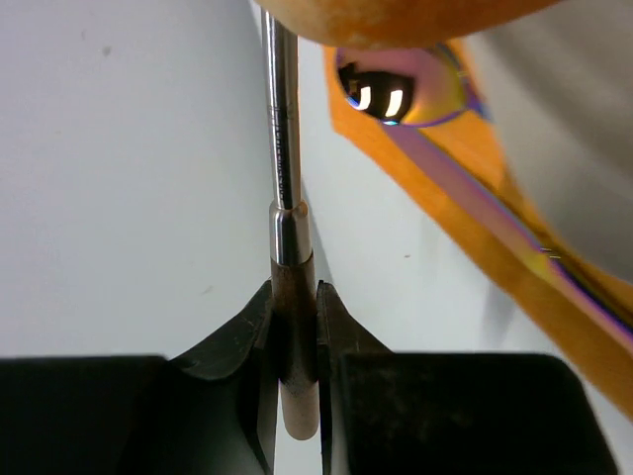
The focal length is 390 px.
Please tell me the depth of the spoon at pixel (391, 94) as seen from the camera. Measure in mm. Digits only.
134
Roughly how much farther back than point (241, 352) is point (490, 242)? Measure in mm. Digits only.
73
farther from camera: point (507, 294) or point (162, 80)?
point (162, 80)
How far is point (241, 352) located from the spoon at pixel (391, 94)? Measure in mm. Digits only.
100
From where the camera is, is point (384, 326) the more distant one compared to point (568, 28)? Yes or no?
yes
